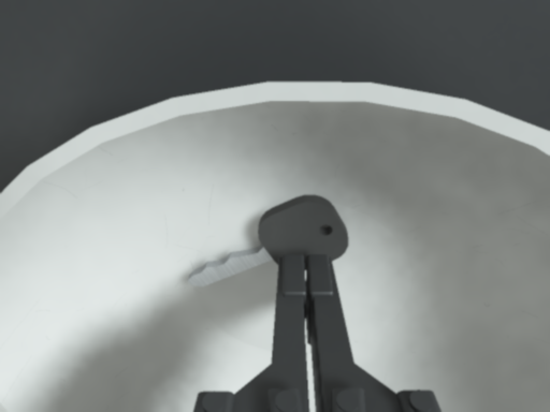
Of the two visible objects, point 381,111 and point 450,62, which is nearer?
point 381,111

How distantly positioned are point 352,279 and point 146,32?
9.5cm

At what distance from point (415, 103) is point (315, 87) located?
1.6cm

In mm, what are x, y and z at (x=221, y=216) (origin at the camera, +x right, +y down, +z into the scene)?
(-16, 3, 132)

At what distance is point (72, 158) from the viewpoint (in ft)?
0.249

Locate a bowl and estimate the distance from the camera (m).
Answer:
(204, 197), 0.128 m

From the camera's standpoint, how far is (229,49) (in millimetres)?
108

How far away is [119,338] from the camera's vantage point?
0.493 feet

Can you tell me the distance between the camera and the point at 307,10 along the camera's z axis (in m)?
0.102

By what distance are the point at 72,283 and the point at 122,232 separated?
0.070ft

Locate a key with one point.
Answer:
[284,236]

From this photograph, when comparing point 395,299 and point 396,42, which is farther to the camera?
point 395,299

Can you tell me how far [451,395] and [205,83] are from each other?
135 millimetres

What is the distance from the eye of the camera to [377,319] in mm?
157

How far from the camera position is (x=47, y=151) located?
12.6 centimetres

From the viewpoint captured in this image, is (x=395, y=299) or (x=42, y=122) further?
(x=395, y=299)

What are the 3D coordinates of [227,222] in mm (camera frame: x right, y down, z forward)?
(-14, 5, 134)

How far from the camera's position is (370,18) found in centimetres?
10.2

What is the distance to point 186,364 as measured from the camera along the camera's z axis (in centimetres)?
16.7
